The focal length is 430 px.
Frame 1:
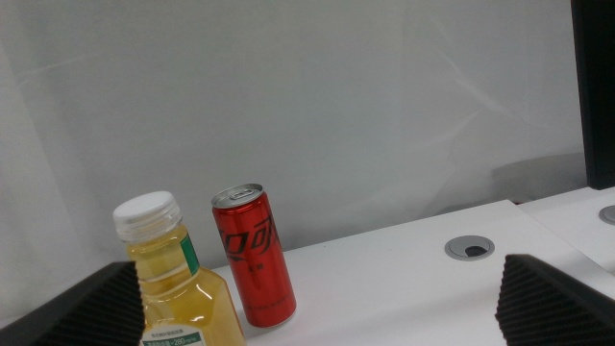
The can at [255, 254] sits 0.430 metres from the camera.
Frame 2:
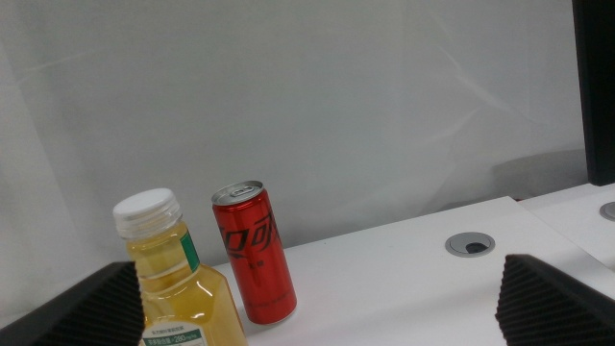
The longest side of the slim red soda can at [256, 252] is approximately 0.153 metres.
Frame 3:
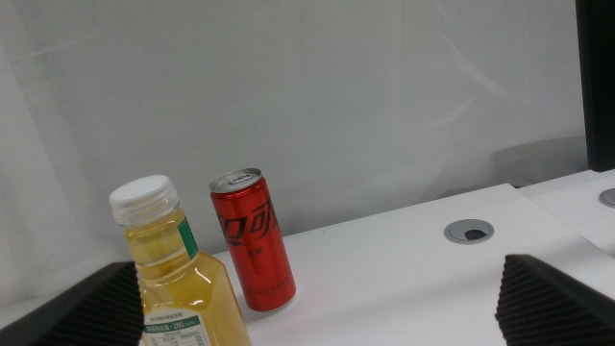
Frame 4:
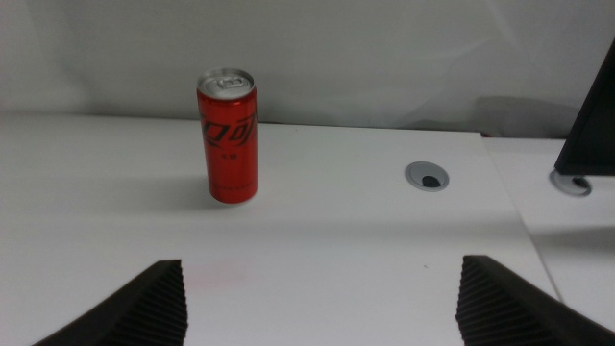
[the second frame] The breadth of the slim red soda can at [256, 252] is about 0.056 metres.
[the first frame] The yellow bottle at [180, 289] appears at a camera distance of 0.290 metres.
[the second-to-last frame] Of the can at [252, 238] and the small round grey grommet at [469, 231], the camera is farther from the small round grey grommet.
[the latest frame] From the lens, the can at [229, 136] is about 0.427 metres away.
